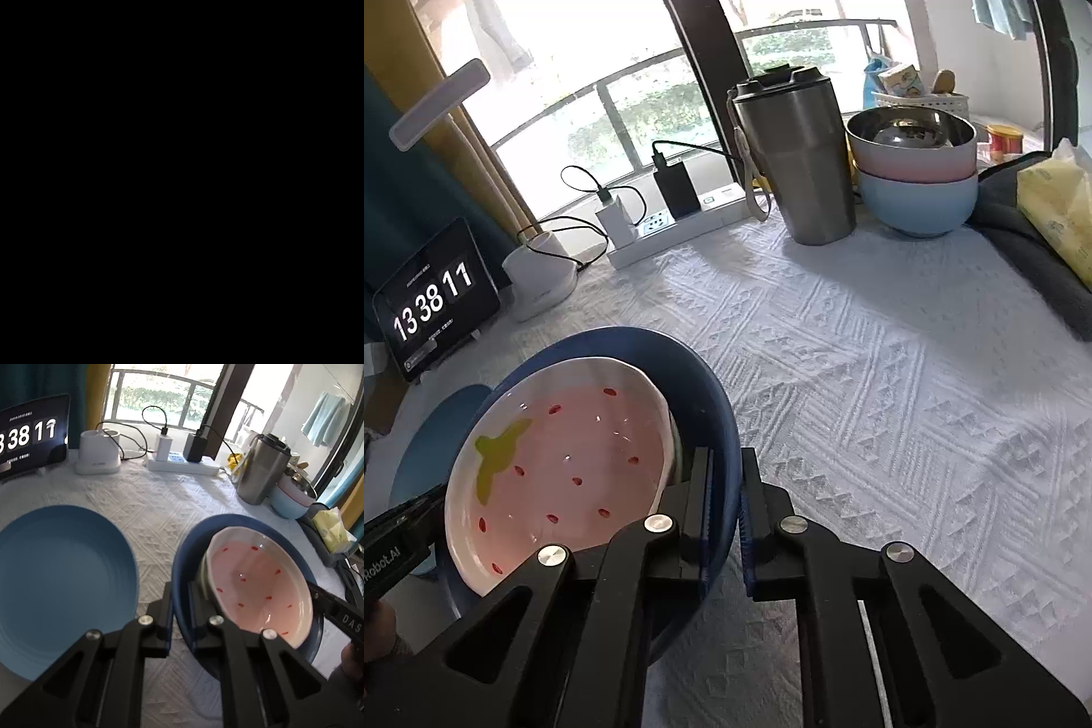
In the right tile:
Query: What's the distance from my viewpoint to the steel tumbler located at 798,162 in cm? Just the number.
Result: 24.9
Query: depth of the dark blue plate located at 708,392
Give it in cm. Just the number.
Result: 13.2
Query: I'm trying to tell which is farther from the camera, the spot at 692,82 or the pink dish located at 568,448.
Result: spot at 692,82
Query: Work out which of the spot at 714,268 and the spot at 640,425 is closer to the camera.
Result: spot at 640,425
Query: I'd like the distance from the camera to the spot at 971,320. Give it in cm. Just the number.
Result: 19.7
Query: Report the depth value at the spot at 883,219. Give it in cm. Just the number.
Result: 27.1
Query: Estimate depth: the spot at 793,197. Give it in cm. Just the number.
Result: 28.0
